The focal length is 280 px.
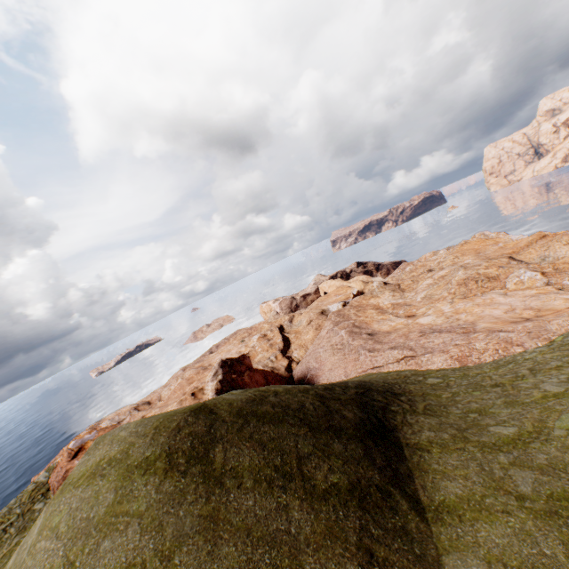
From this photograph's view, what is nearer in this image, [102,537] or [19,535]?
[102,537]

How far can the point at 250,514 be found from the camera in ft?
27.7

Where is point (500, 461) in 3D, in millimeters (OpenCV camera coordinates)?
(7850, 6458, 10359)

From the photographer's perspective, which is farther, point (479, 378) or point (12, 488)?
point (12, 488)

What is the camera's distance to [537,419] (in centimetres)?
1219

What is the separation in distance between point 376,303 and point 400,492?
4113 centimetres

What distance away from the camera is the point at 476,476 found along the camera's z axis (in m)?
9.86

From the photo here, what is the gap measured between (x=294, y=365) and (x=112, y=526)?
37.8 m

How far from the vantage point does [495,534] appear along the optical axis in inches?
309

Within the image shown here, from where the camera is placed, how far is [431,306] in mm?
37688

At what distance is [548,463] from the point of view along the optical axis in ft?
32.2

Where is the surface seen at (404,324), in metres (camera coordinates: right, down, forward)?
(15.50, 5.09, 36.59)

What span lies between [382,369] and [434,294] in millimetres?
18484

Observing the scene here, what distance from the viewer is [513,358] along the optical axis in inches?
797

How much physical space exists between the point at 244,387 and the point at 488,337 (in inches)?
865

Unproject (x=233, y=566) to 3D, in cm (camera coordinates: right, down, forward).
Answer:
(-131, 725, 731)

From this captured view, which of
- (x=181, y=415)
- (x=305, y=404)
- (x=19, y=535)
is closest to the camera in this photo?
(x=181, y=415)

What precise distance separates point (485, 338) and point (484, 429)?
13209 millimetres

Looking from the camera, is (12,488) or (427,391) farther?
(12,488)

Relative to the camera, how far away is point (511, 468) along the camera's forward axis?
9.91 meters

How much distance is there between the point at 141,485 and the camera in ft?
30.4

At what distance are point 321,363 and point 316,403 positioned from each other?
25.6m

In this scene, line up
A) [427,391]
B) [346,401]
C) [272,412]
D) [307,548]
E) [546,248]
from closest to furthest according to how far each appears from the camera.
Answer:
[307,548] → [272,412] → [346,401] → [427,391] → [546,248]
